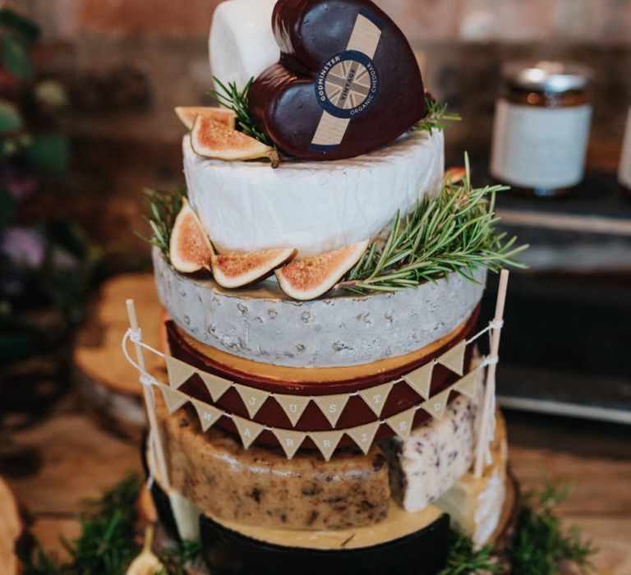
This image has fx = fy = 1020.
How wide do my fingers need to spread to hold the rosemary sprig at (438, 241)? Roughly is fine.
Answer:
I'd say 53mm.
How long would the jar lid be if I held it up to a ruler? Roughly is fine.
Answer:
I make the jar lid about 68mm.
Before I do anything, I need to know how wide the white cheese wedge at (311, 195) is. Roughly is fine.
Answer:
About 149mm.
